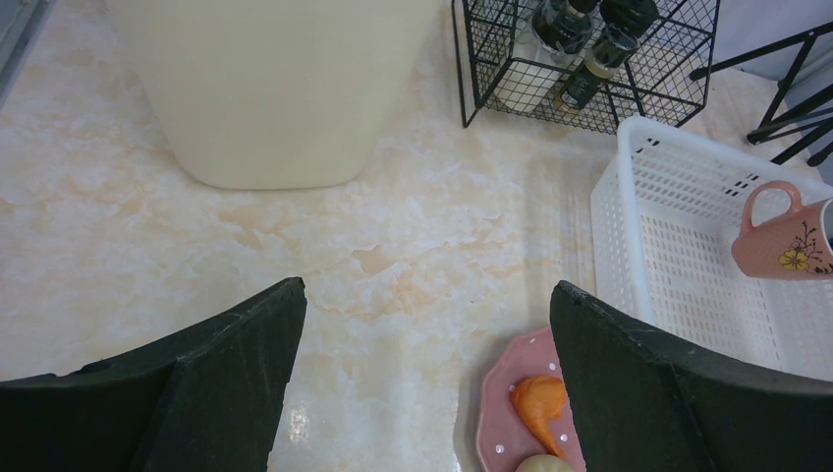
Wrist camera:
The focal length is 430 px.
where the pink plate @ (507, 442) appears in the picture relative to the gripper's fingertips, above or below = below
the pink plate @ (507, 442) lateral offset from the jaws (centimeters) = right 7
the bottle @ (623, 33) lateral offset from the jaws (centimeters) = right 21
